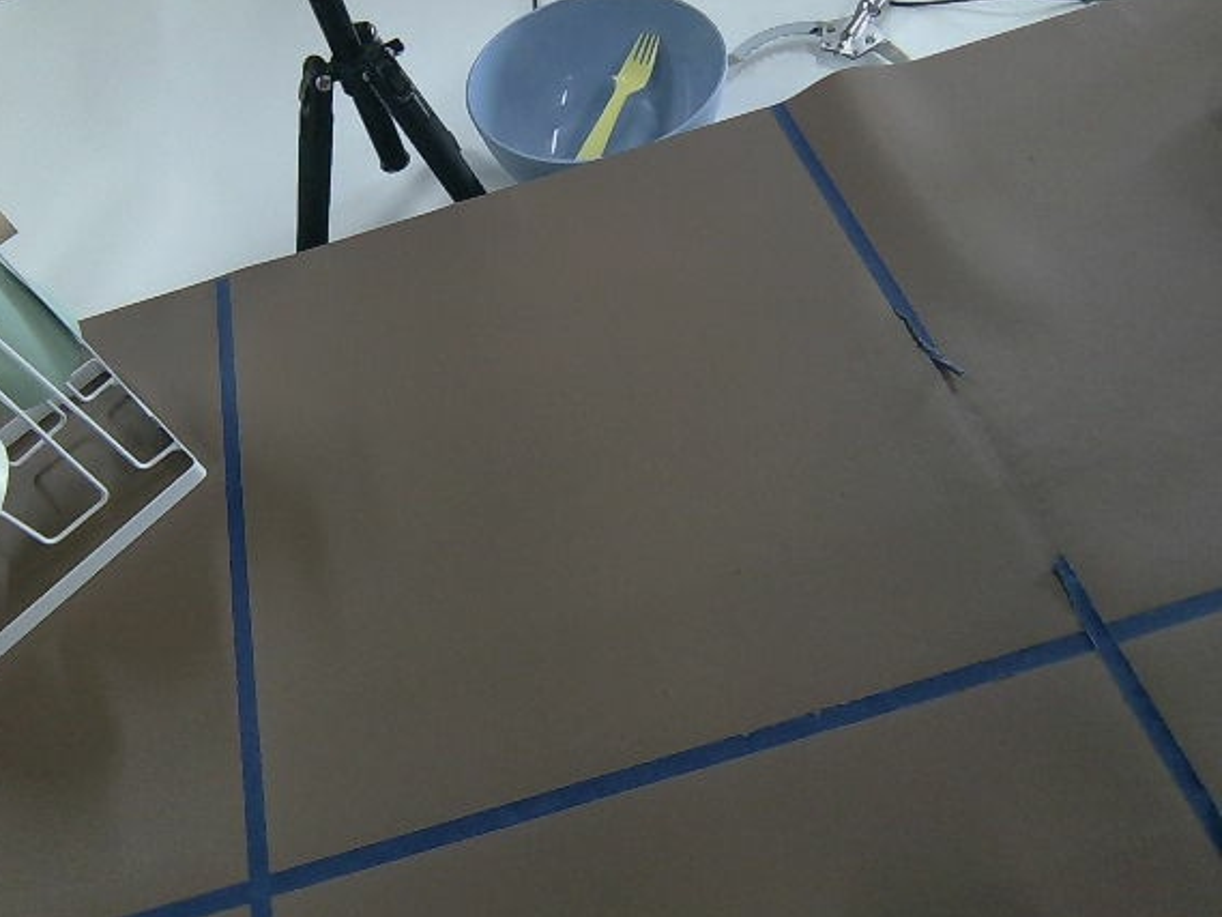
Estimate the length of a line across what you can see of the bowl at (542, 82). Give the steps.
Actual size: about 19.4 cm
Opposite edges: (471, 113), (719, 35)
Size in the image = sqrt((719 - 471)^2 + (113 - 35)^2) = 260 px
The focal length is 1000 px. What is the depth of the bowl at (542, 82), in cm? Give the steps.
Distance = focal length * actual size / size in the image = 1000 * 19.4 / 260 = 74.6 cm
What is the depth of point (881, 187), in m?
0.620
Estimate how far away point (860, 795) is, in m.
0.433
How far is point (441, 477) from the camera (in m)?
0.564
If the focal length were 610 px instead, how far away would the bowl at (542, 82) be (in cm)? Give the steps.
Distance = focal length * actual size / size in the image = 610 * 19.4 / 260 = 45.5 cm
